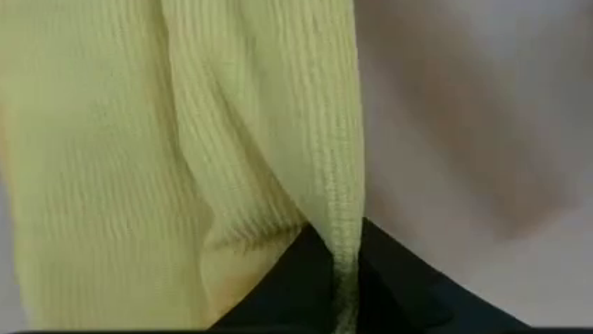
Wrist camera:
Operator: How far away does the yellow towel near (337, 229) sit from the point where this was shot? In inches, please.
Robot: 3.8 inches.
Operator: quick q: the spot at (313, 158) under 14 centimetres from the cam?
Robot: Yes.
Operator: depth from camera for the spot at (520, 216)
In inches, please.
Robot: 4.8 inches.
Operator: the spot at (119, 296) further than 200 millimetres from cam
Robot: No.
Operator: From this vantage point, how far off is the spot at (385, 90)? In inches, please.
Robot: 4.8 inches.
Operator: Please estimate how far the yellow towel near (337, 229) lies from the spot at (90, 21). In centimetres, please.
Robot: 8.0 centimetres.
